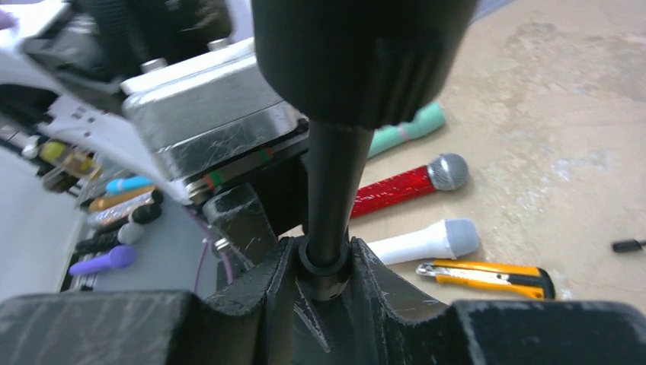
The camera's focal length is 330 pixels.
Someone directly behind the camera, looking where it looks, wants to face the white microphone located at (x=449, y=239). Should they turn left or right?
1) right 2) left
1) right
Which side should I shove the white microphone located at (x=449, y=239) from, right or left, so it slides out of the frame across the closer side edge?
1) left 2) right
1) left
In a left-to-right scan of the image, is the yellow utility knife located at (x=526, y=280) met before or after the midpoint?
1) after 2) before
1) after
